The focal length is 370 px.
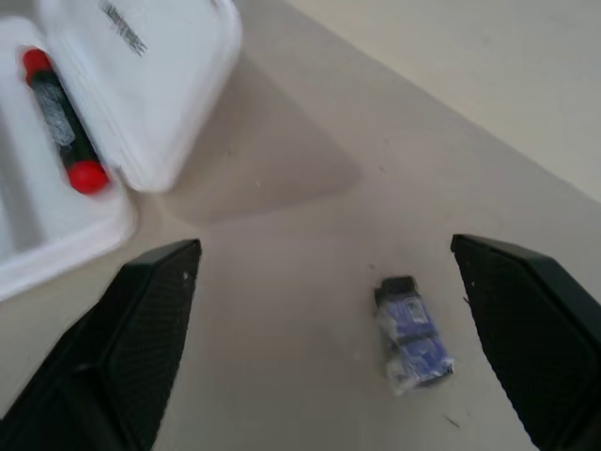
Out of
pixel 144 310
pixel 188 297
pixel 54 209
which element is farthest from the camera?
pixel 54 209

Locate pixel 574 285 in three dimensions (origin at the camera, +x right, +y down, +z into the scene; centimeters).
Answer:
(5.2, 1.1, 6.7)

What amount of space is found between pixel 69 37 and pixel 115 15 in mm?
65

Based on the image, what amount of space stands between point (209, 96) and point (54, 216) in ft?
0.341

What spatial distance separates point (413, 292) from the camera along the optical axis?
0.503 ft

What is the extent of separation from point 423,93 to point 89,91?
0.677 feet

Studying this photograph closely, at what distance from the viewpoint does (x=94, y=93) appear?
0.206m

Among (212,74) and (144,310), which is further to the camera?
(212,74)

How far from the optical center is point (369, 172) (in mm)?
199

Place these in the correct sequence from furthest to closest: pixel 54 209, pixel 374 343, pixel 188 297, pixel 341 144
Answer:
pixel 341 144
pixel 54 209
pixel 374 343
pixel 188 297

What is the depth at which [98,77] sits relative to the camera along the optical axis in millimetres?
205

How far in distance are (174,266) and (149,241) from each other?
0.095 metres

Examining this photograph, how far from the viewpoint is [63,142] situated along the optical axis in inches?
7.21

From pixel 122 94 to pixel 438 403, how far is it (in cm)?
19.6

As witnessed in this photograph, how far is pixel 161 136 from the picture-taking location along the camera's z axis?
15.8 centimetres

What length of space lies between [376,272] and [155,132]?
0.377 ft

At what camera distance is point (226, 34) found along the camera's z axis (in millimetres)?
127

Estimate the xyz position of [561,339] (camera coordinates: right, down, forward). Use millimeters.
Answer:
(45, 20, 62)

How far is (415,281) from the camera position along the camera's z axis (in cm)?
15.9

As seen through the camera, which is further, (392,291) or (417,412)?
(392,291)

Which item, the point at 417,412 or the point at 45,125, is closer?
the point at 417,412

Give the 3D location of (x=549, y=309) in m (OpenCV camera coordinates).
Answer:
(0.045, 0.015, 0.064)

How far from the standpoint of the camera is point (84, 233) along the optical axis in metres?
0.169
